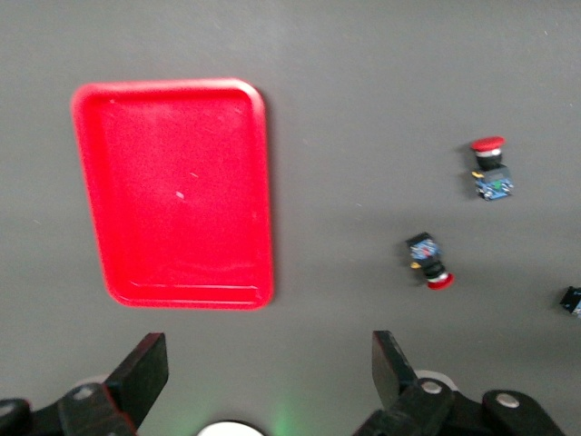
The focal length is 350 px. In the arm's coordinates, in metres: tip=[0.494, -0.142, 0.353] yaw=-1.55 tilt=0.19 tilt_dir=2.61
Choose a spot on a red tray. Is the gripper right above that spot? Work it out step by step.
Red tray: pixel (174, 150)
Where the gripper would land: (311, 202)
Gap right in the picture ≈ -0.197 m
Gap up in the picture ≈ 0.078 m
Picture right, in the arm's axes = (cos(yaw), sin(yaw)) = (cos(-1.55), sin(-1.55)) = (0.021, -1.000)
Picture up, in the arm's axes = (-sin(yaw), cos(yaw)) = (1.000, 0.021)
Move = gap right × picture right + gap up × picture up = -0.197 × (0.021, -1.000) + 0.078 × (1.000, 0.021) = (0.074, 0.199) m
New position = tip + move = (0.494, -0.142) + (0.074, 0.199) = (0.568, 0.057) m
Distance to move = √(0.074² + 0.199²) = 0.212 m
Lined up (within 0.02 m)? 0.212 ≥ 0.02, so no
